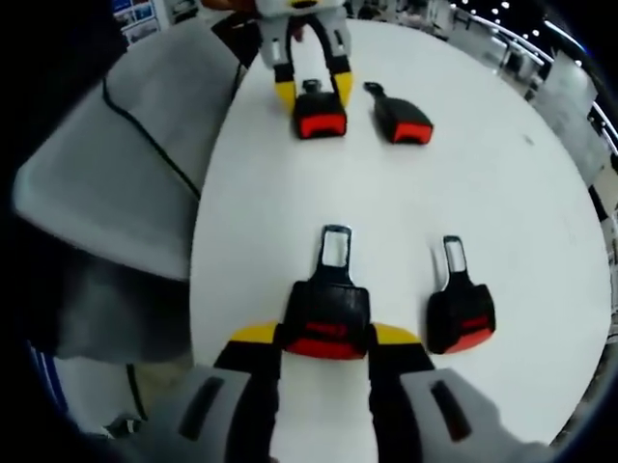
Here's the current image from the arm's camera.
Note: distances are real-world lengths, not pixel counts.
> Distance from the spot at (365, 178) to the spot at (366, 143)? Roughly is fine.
0.05 meters.
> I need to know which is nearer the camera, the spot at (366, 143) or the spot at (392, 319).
The spot at (392, 319).
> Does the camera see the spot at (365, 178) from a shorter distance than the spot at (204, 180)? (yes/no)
Yes.
